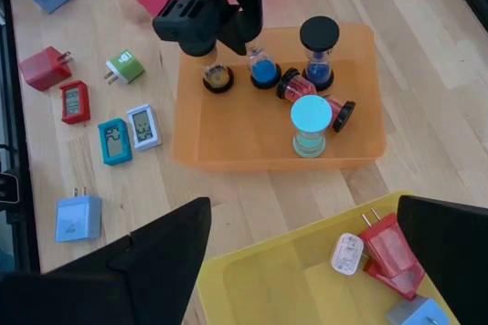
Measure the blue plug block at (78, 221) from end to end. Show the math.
Actual size ≈ 5.4 cm
Edges: (78, 197), (78, 239)
Size in the image = 239 - 197 = 42 px
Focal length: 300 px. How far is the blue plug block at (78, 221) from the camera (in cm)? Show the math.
Depth = focal length · actual size / size in the image = 300 · 5.4 / 42 = 38.6 cm
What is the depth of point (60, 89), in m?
0.45
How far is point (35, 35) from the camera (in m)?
0.51
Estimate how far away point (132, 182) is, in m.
0.42
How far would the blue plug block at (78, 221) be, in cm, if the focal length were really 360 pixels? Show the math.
Depth = focal length · actual size / size in the image = 360 · 5.4 / 42 = 46.3 cm
